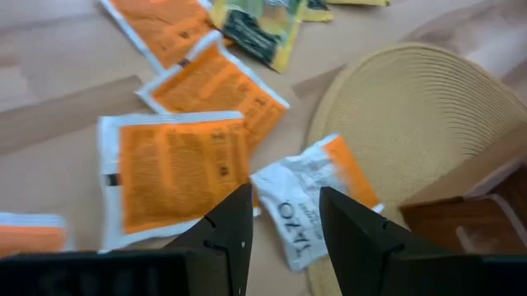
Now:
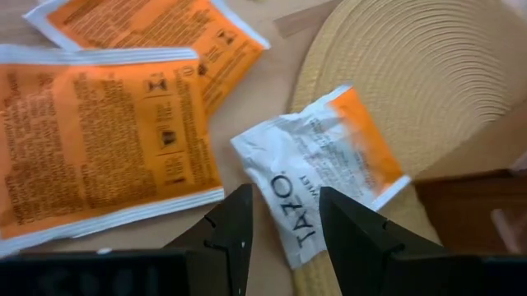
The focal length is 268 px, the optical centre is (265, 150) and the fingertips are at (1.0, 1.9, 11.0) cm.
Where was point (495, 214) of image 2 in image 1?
[459, 230]
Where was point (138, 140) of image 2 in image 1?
[205, 172]
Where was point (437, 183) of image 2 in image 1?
[417, 208]
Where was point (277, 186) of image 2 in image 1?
[283, 210]
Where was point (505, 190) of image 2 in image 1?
[463, 211]
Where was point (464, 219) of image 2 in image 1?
[439, 235]
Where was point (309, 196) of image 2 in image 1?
[306, 218]
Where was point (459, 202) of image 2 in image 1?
[434, 222]
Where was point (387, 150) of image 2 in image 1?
[367, 183]
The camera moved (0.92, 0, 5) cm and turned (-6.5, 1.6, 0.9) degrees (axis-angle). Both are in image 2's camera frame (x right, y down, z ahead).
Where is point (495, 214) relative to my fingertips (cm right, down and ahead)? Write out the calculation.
Same point in image 1: (459, 230)
Lens distortion: small
Without the rotation = (459, 230) rotated by (6.5, -1.6, -0.9) degrees = (444, 194)
Shift in x = 444 - 495 = -51 px
Pixels from centre = 444 - 265 = 179 px
Depth = (focal length * move right - pixels from centre * move ahead) / shift = (268 * 0.92 - 179 * 5) / (-51) = (246.56 - 895) / (-51) = -648.44 / (-51) = 12.7 cm
Right of the camera = (x - centre x) * depth / focal length = (495 - 265) * 12.7 / 268 = 10.9 cm
Down from the camera = (y - centre y) * depth / focal length = (214 - 150) * 12.7 / 268 = 3.0 cm
Offset = (right, down, depth) - fingertips = (10.9, 3.0, 12.7) - (1.0, 1.9, 11.0) = (9.9, 1.1, 1.7) cm
Would the fingertips close on that exact spot? no
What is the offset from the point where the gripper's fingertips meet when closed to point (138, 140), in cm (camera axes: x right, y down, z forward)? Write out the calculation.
Same point in image 1: (205, 172)
Lens distortion: small
Without the rotation = (205, 172) rotated by (6.5, -1.6, -0.9) degrees = (197, 143)
Shift in x = 197 - 138 = 59 px
Pixels from centre = 197 - 265 = -68 px
Depth = (focal length * move right - pixels from centre * move ahead) / shift = (268 * 0.92 - (-68) * 5) / 59 = (246.56 - (-340)) / 59 = 586.56 / 59 = 9.9 cm
Right of the camera = (x - centre x) * depth / focal length = (138 - 265) * 9.9 / 268 = -4.7 cm
Down from the camera = (y - centre y) * depth / focal length = (140 - 150) * 9.9 / 268 = -0.4 cm
Offset = (right, down, depth) - fingertips = (-4.7, -0.4, 9.9) - (1.0, 1.9, 11.0) = (-5.7, -2.3, -1.1) cm
Would the fingertips close on that exact spot? no
